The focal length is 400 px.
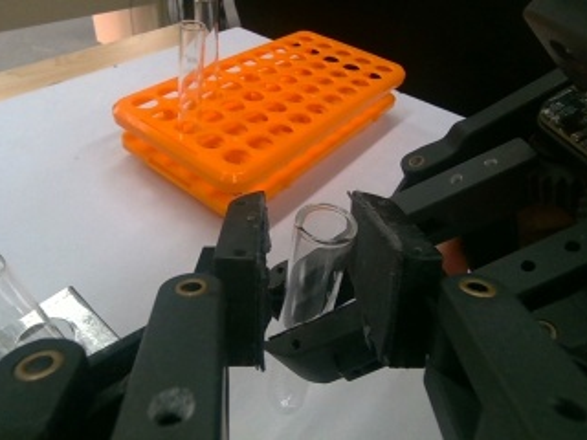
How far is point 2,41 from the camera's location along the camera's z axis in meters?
1.898

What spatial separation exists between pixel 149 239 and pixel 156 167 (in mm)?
56

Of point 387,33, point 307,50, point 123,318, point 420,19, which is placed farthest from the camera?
point 387,33

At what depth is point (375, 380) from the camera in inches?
8.03

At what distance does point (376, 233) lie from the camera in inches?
3.31

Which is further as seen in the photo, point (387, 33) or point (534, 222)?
point (387, 33)

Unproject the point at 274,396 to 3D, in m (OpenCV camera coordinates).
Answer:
(-0.009, 0.085, 0.190)

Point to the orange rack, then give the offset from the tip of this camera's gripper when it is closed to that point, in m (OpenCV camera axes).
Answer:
(265,129), offset (-0.022, -0.068, 0.158)

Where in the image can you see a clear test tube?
(320, 255)

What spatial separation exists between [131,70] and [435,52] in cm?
81.1

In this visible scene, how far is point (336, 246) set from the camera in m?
0.096

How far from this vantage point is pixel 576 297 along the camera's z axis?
0.087 metres

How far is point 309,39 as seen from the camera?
0.407 m

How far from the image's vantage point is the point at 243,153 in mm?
251

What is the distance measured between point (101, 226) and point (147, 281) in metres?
0.057

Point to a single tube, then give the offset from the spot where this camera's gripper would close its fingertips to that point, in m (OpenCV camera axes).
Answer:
[191,55], offset (-0.064, -0.106, 0.123)

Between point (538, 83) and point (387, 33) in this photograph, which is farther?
point (387, 33)

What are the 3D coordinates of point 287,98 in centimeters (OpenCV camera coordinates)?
(-0.6, -9.7, 31.6)

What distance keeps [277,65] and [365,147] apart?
0.107 metres

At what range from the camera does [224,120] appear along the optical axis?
274 millimetres
